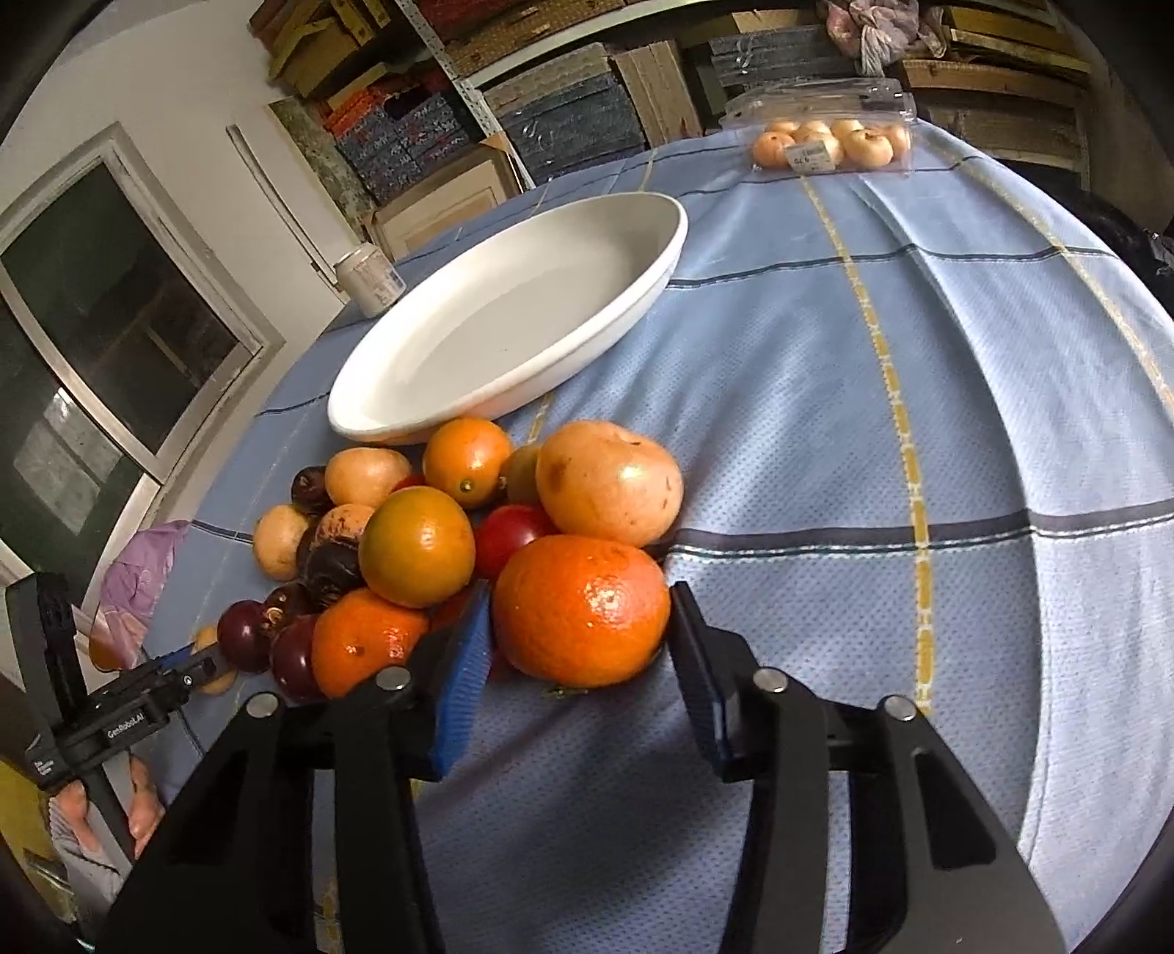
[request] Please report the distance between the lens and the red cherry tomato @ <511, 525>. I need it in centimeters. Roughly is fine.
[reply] I'd say 14 centimeters.
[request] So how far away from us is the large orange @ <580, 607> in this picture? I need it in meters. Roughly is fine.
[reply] About 0.10 meters.
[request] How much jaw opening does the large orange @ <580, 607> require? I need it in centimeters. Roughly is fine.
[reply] I'd put it at 4 centimeters.
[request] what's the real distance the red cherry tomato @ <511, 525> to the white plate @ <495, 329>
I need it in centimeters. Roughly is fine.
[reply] Close to 18 centimeters.
